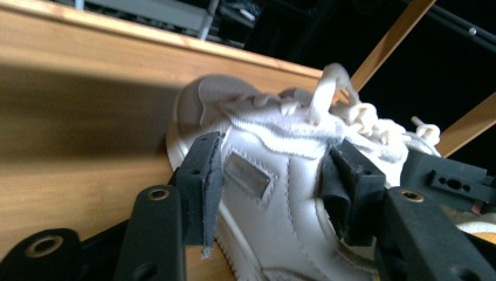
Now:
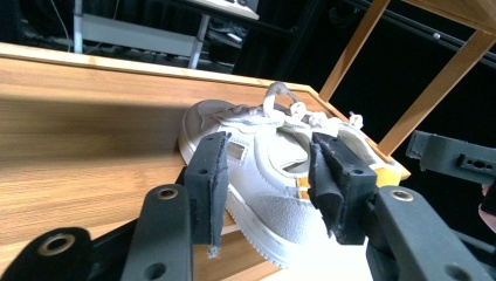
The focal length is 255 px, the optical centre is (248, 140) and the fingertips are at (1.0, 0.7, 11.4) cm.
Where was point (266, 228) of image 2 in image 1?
out of view
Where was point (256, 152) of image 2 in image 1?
[291, 192]
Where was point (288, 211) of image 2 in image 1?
out of view
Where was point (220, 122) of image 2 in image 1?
[231, 119]
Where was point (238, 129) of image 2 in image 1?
[259, 139]
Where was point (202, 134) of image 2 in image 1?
[200, 132]
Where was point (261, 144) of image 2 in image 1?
[300, 179]
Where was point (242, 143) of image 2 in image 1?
[266, 169]
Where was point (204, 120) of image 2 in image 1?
[205, 110]
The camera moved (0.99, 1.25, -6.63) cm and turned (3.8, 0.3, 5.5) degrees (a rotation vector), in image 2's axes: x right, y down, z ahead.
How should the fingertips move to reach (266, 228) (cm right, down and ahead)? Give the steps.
Match in image 1: out of view, so can't triangulate
Depth by eye: about 13.8 cm
Right of the camera = (x - centre x) * depth / focal length = (266 - 248) * 13.8 / 255 = 1.0 cm
Down from the camera = (y - centre y) * depth / focal length = (228 - 140) * 13.8 / 255 = 4.8 cm
Offset = (right, down, depth) - fingertips = (1.0, 4.8, 13.8) - (1.0, 0.7, 11.4) = (0.0, 4.1, 2.4) cm
Between the fingers? no
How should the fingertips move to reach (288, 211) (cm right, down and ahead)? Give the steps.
Match in image 1: out of view, so can't triangulate
Depth by eye: about 13.6 cm
Right of the camera = (x - centre x) * depth / focal length = (288 - 248) * 13.6 / 255 = 2.1 cm
Down from the camera = (y - centre y) * depth / focal length = (211 - 140) * 13.6 / 255 = 3.8 cm
Offset = (right, down, depth) - fingertips = (2.1, 3.8, 13.6) - (1.0, 0.7, 11.4) = (1.1, 3.1, 2.2) cm
Between the fingers? no
